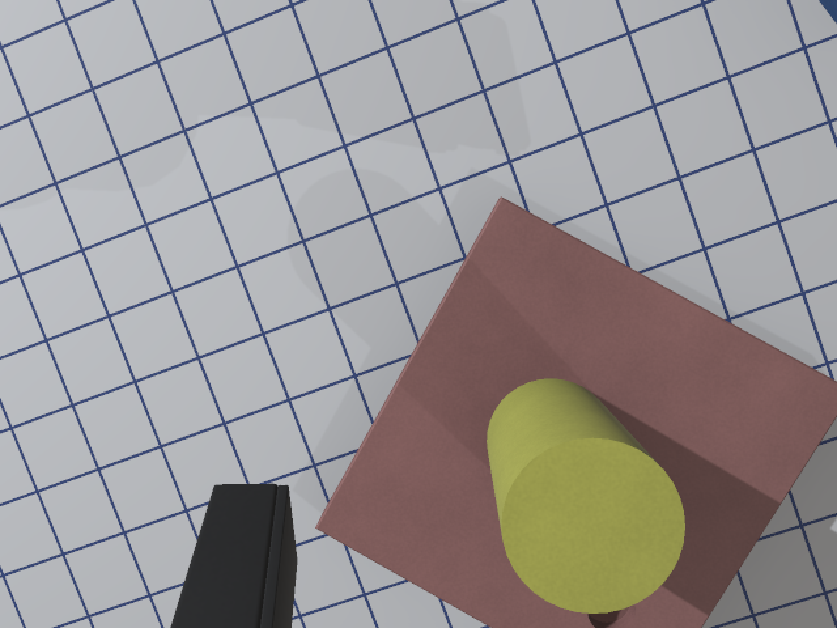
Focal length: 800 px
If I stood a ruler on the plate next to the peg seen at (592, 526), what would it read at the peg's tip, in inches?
2.5 inches
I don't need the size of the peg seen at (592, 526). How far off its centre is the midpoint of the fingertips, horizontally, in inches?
0.5 inches
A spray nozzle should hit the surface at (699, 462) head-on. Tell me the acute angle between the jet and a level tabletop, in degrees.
90 deg
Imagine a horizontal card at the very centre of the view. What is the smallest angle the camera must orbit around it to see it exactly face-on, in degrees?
6 deg
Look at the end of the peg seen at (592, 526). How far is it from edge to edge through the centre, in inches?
1.3 inches
